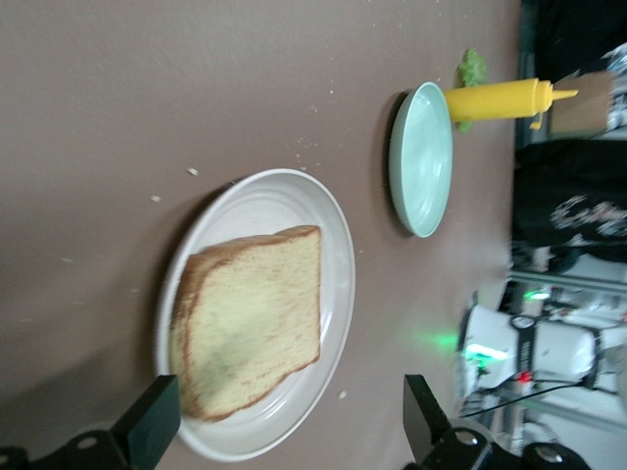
From the camera's viewpoint, the closer of pixel (419, 308) and pixel (41, 77) is pixel (41, 77).
From the camera's viewpoint, the closer of pixel (427, 194) and pixel (75, 270) is pixel (75, 270).
From the camera's viewpoint, the closer of pixel (311, 277) and pixel (384, 442) is pixel (311, 277).
Pixel (41, 77) and pixel (311, 277) are 209 mm apart.
In this image, the depth of pixel (168, 56) is roughly 206 mm.
The real-world distance between pixel (384, 442) and pixel (427, 194) is approximately 357 mm.
